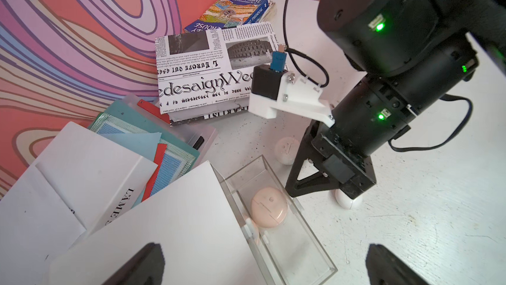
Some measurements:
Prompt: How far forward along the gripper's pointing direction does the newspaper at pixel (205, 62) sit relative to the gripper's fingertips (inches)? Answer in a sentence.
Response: To be level with the newspaper at pixel (205, 62), the gripper must still advance 14.3in.

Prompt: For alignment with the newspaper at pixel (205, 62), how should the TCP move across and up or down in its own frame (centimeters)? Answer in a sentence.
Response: Aligning the claw with the newspaper at pixel (205, 62) in the gripper's own frame takes 13.7cm to the left and 4.6cm up.

